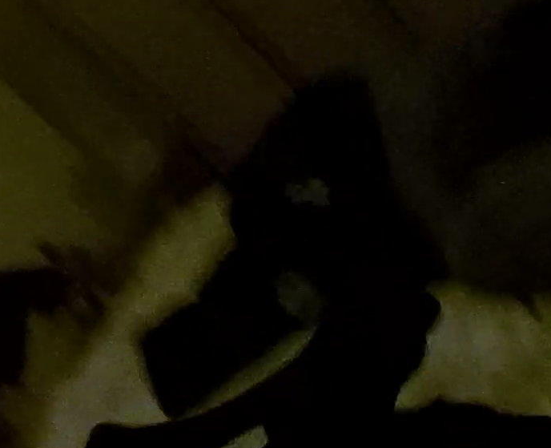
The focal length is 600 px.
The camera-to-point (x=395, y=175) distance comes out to 64 cm.
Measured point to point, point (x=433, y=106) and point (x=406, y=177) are 8 cm apart.
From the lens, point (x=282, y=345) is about 63 cm away.
